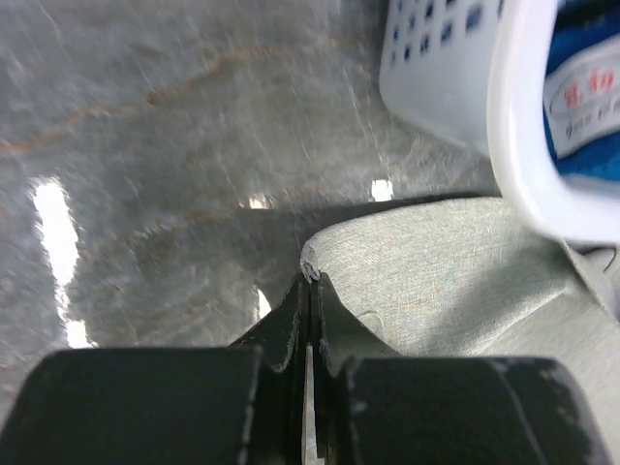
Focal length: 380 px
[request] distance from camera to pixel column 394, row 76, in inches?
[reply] 6.1 inches
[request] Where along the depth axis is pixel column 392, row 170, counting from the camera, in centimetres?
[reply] 19.7 centimetres
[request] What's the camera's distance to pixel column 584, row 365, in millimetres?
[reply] 336 millimetres
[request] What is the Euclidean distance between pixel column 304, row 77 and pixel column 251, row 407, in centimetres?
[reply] 15.4 centimetres
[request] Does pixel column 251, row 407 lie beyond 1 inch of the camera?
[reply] Yes
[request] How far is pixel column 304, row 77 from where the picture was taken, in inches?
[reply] 6.5 inches
